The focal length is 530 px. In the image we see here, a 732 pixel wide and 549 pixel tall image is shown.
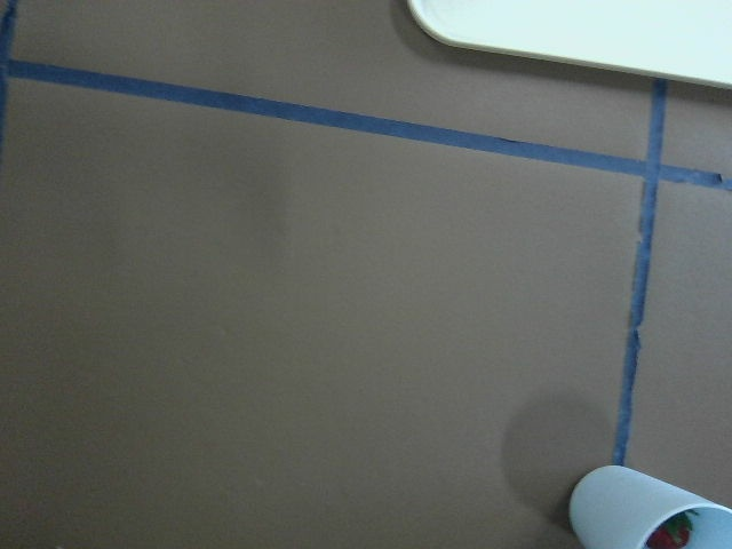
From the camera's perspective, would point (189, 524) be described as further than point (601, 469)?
No

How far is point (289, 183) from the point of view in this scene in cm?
32.3

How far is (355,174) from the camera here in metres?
0.327

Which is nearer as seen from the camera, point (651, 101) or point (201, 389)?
point (201, 389)

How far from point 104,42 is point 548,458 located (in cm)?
37.2

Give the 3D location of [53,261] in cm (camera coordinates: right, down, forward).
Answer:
(-18.3, -1.0, 30.9)

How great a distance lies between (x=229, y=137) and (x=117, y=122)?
0.212 ft

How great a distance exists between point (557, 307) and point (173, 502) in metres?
0.267

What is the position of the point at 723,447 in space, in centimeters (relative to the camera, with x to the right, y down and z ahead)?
(24.1, 11.5, 35.7)

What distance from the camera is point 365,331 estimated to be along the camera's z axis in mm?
331

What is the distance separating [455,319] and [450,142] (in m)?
0.111

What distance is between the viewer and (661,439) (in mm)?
352

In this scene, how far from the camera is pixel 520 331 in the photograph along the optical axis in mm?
341

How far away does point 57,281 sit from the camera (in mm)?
310

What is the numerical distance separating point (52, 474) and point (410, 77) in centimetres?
32.1

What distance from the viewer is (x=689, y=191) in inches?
13.77

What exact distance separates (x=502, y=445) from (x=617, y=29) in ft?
0.909

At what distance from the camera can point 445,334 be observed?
33.6 cm

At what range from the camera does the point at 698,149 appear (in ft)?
1.146

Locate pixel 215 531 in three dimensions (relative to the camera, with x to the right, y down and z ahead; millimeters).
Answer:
(-92, 155, 324)

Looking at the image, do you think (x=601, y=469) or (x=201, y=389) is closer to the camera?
(x=201, y=389)
